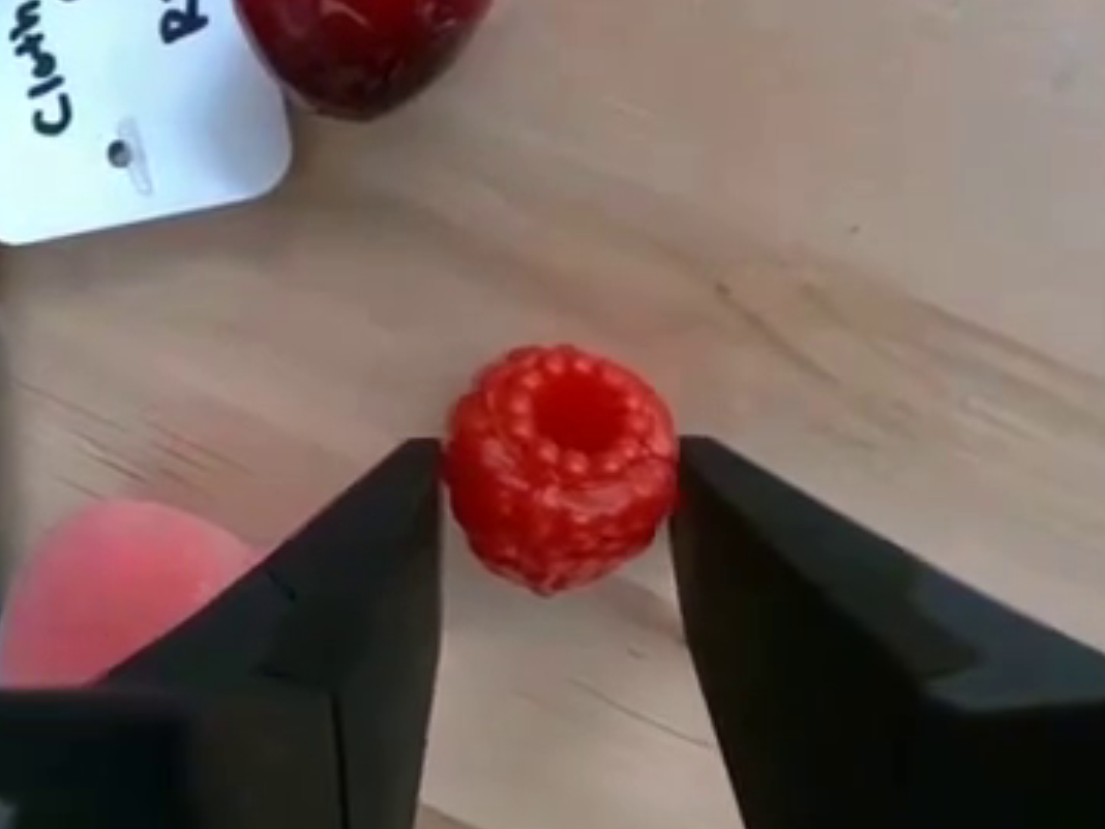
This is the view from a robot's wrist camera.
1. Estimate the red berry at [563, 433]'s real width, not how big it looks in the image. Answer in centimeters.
Roughly 2.3 centimetres
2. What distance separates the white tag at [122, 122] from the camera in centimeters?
Roughly 10.6 centimetres
